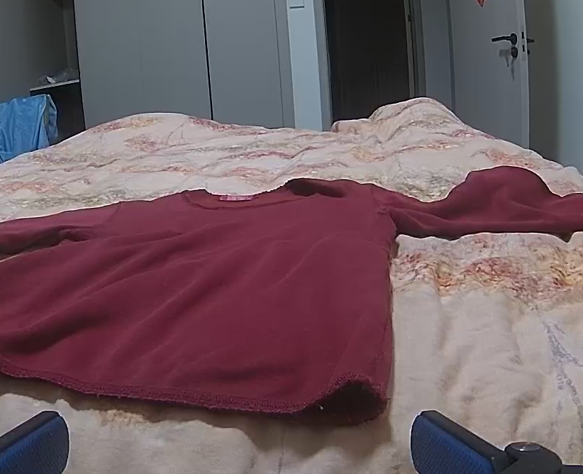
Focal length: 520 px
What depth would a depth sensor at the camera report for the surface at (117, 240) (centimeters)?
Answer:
53.4 cm
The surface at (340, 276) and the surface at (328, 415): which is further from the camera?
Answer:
the surface at (340, 276)
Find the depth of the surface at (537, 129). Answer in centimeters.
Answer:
272.3 cm
